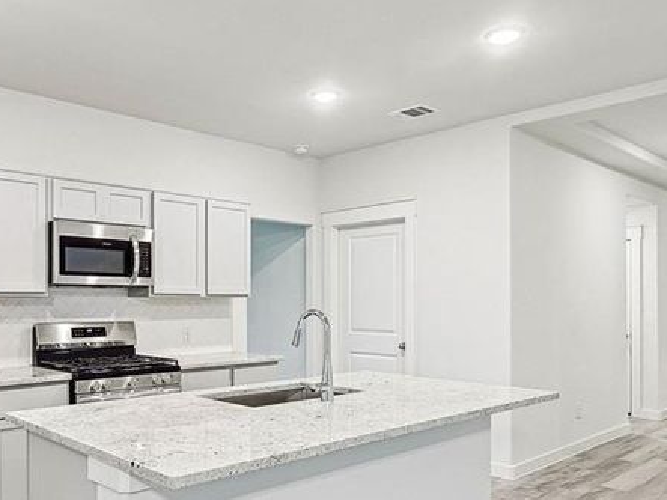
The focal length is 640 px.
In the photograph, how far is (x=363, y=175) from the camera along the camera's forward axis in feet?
19.6

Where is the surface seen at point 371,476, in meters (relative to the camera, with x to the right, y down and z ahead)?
(0.14, 0.90, 2.53)

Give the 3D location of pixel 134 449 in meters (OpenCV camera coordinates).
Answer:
(-0.57, 0.57, 1.73)

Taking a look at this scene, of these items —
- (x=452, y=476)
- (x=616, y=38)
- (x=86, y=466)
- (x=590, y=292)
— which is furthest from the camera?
(x=590, y=292)

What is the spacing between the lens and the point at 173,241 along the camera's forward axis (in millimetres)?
4777

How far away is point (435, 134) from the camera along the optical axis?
5509mm

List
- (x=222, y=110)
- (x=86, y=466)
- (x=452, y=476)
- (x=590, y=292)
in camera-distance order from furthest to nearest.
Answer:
1. (x=590, y=292)
2. (x=222, y=110)
3. (x=452, y=476)
4. (x=86, y=466)

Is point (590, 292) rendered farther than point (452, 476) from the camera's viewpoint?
Yes

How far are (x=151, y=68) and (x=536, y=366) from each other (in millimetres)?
3610

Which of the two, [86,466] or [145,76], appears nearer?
[86,466]

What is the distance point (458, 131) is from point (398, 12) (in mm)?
2200

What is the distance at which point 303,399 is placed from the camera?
2.95 meters

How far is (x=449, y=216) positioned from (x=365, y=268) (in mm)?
997

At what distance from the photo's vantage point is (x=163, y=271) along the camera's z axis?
4.66 metres

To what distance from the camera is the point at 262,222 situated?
19.6 feet

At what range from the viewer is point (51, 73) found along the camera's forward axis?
147 inches

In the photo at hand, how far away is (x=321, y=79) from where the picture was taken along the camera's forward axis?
4131 mm

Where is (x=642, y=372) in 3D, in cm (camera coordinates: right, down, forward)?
(334, 139, 766)

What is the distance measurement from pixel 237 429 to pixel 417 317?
139 inches

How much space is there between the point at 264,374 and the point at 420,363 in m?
1.31

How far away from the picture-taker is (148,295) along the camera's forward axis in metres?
4.64

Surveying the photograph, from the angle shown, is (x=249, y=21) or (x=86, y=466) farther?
(x=249, y=21)

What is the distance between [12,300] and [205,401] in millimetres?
2076
